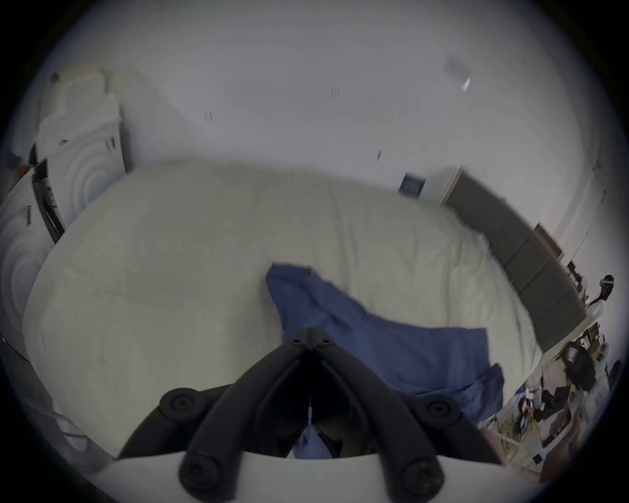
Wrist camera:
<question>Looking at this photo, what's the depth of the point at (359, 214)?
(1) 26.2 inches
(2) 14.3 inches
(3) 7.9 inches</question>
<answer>(1) 26.2 inches</answer>
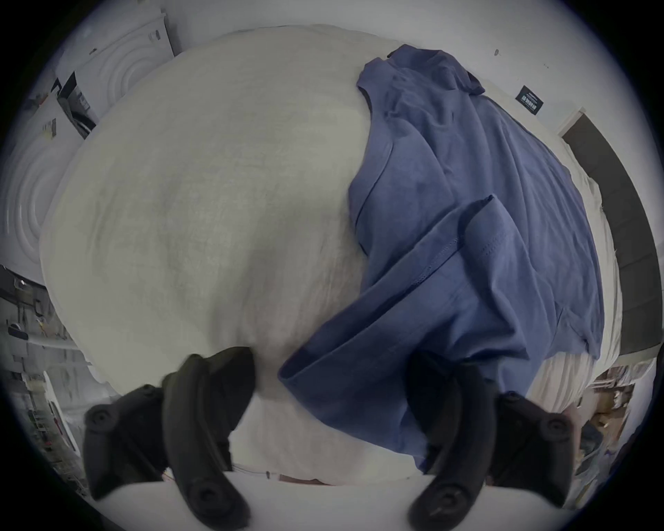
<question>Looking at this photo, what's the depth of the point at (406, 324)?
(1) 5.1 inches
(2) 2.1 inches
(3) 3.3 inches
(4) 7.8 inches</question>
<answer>(3) 3.3 inches</answer>
